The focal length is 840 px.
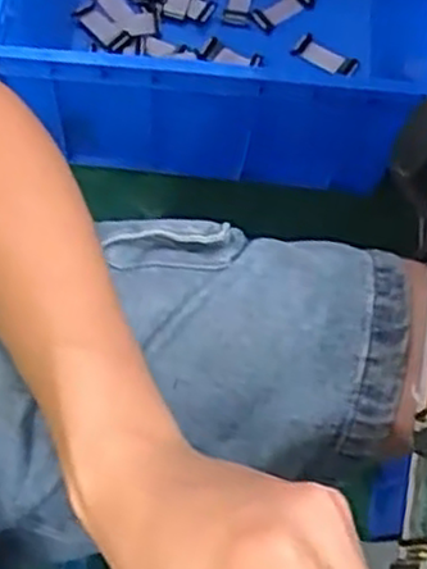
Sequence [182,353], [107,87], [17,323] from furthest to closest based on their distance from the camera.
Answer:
[107,87] > [182,353] > [17,323]

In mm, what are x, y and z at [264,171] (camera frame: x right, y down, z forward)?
(70, -158, 1167)

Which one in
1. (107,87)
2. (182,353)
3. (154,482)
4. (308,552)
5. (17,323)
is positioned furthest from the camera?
(107,87)

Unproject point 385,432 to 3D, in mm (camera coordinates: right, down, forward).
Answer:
(84, 72, 446)

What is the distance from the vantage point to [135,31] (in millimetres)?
1301

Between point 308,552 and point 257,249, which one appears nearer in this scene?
point 308,552

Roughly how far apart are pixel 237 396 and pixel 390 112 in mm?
647

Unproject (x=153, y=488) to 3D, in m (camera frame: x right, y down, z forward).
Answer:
(-0.023, 0.074, 0.322)

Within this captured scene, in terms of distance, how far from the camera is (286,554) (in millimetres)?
280

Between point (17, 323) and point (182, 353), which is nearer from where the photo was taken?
point (17, 323)

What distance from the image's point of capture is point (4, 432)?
17.83 inches

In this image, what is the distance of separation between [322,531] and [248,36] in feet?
3.718

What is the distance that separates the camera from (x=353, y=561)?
29.9 centimetres

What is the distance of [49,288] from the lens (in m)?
0.378

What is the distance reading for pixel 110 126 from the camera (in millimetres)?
1089

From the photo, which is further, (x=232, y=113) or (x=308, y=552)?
(x=232, y=113)

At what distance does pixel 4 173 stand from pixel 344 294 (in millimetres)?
186

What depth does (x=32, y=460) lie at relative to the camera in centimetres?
46.4

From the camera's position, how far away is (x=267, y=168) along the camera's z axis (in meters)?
1.163

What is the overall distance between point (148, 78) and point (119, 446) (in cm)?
70.6

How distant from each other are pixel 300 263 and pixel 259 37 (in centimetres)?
93.0

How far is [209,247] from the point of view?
47.6cm

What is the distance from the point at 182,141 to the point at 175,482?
82.8cm
